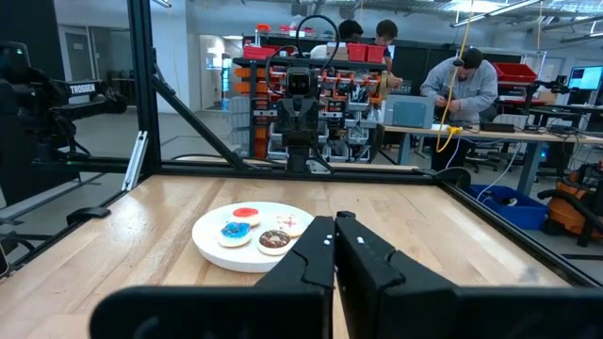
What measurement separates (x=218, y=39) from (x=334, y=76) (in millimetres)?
3407

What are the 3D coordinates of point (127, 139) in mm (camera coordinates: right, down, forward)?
(-1955, -340, 3372)

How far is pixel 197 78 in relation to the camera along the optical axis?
5.031m

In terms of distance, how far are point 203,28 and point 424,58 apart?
3422 millimetres

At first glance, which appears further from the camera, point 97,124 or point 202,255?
point 97,124

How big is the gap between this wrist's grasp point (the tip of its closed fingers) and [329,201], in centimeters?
54.9

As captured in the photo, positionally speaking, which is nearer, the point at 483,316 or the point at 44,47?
the point at 483,316

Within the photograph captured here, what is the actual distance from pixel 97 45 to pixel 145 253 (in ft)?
18.509

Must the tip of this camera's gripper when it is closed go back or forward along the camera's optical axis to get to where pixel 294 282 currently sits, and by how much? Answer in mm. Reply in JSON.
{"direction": "back", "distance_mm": 50}

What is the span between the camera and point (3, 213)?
2078 millimetres

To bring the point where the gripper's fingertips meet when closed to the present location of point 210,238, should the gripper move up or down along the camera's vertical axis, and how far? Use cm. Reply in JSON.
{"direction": "down", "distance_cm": 8.3}

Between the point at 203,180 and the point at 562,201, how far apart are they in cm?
275.9

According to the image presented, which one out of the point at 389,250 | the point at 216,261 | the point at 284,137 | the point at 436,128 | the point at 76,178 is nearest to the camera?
the point at 389,250

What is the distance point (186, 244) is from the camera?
0.457 m

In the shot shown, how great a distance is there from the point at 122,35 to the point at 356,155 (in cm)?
465.4

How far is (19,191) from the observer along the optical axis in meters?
2.237

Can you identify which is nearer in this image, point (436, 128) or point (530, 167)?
point (436, 128)

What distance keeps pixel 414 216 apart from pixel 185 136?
11.785 feet

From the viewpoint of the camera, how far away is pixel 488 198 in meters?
2.507

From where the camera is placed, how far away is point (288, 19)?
4852 millimetres

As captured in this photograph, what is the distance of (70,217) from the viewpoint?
1.664ft

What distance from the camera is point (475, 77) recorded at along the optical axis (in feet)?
7.433

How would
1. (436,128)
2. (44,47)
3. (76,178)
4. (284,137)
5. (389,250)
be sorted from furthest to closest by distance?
1. (76,178)
2. (44,47)
3. (436,128)
4. (284,137)
5. (389,250)

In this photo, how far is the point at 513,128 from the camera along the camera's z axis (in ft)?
8.021

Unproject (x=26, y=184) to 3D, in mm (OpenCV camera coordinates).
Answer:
(-2110, 105, 2302)

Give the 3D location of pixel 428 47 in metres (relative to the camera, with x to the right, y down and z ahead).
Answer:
(1.656, -1.628, 4.016)

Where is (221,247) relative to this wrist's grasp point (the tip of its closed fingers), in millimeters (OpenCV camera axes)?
(-126, 91, 324)
